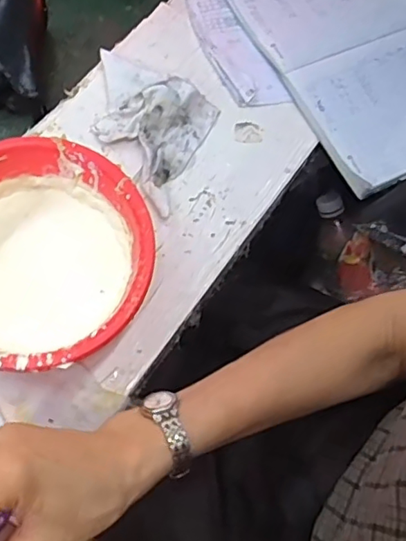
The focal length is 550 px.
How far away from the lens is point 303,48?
0.61 metres

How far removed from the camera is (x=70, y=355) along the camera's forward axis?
406 millimetres

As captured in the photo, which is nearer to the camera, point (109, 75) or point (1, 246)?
point (1, 246)

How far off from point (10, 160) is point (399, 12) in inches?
19.03

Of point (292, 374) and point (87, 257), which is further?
point (87, 257)

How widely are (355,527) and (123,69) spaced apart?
0.46m

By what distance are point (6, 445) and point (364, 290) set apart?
505 millimetres

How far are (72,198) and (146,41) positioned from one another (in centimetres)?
21.6

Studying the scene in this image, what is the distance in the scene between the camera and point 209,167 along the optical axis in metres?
0.55

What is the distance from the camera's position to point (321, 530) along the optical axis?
0.39m

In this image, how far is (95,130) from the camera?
54.3 cm

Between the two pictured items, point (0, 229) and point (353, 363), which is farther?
point (0, 229)

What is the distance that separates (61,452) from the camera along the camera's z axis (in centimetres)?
32.0

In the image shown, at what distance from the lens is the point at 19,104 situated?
56.6 cm

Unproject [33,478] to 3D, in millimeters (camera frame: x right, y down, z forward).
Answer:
(-94, 113, 301)

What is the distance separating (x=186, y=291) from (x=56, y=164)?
6.51 inches

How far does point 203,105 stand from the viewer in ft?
1.87

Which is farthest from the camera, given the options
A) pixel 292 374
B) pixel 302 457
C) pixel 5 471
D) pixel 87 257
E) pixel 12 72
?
pixel 12 72

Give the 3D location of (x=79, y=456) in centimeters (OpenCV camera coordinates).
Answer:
(-7.4, 10.8, 32.5)

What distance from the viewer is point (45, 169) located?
0.47 meters

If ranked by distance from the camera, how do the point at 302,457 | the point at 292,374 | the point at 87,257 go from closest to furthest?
1. the point at 292,374
2. the point at 302,457
3. the point at 87,257

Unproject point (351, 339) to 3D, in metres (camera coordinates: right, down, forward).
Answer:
(0.101, 0.047, 0.399)

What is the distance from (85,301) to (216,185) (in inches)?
7.06
